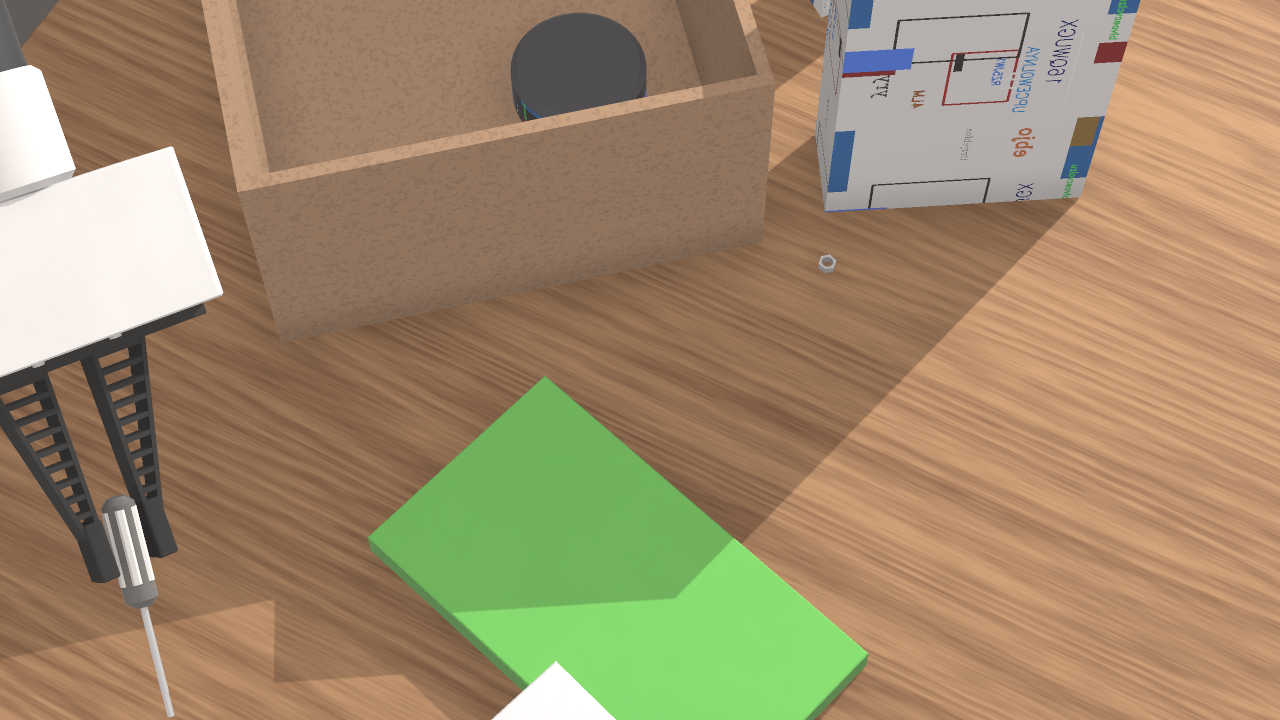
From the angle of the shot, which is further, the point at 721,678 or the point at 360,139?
the point at 360,139

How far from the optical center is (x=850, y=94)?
1.34 meters

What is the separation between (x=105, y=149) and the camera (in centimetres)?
147.6

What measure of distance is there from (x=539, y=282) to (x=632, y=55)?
160 millimetres

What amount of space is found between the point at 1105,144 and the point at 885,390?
0.749 ft

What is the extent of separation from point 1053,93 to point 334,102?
45.4 cm

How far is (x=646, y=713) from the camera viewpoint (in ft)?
4.19

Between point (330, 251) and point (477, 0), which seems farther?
point (477, 0)

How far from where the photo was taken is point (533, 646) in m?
1.29

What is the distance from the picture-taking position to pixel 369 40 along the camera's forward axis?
151.1 centimetres

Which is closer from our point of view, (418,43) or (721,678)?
(721,678)

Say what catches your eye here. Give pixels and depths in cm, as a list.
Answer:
- can (576, 66): 145.9 cm

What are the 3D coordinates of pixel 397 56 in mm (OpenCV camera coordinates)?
(-156, -195, 1505)

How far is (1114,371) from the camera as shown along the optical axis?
139.9 centimetres

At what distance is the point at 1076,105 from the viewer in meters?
1.36

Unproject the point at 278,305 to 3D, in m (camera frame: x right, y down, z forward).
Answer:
(-0.212, -0.032, 1.372)

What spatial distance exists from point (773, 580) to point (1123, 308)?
11.34 inches

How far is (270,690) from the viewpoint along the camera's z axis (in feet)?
4.28
